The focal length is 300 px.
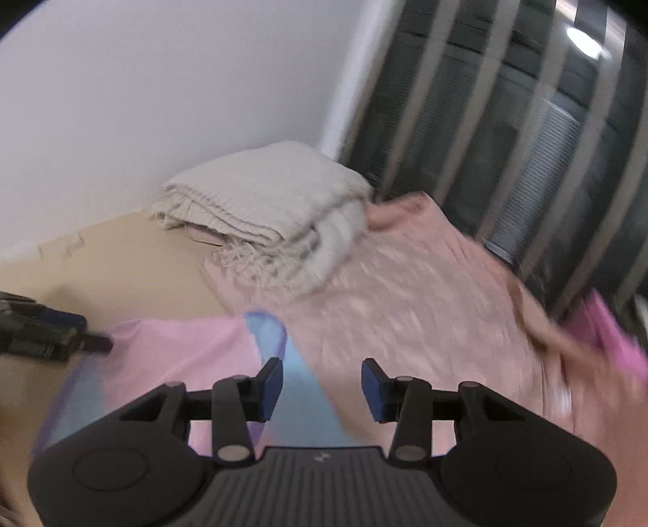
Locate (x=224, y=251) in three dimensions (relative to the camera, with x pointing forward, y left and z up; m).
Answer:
(0.394, 0.133, 0.057)

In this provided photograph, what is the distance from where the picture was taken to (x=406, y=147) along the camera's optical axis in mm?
641

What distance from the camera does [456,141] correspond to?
0.57 m

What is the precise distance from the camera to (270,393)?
0.10 metres

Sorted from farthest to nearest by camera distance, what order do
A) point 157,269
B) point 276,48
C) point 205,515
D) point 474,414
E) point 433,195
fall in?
point 433,195 > point 276,48 > point 157,269 > point 474,414 > point 205,515

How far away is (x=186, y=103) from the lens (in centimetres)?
42.3

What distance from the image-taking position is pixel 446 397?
85 mm

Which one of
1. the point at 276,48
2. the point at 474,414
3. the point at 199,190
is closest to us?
the point at 474,414

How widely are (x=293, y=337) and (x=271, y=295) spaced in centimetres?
6.5

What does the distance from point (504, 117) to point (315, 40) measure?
482 mm

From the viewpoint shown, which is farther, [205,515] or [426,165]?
[426,165]

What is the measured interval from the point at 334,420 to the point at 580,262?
2.188 ft

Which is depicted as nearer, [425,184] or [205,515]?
[205,515]

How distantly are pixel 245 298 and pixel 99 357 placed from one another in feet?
0.59

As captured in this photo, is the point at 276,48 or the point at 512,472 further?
the point at 276,48

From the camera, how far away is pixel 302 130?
0.73 meters

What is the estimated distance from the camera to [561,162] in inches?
18.63

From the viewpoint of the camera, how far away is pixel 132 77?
0.31 m

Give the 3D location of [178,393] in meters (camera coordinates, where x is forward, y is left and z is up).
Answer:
(0.079, 0.043, -0.029)

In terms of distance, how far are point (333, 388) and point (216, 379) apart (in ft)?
0.37

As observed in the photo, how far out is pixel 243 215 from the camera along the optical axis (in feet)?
1.27

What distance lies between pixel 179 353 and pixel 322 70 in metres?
0.75

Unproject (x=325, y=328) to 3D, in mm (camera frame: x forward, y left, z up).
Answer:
(346, -3, -40)
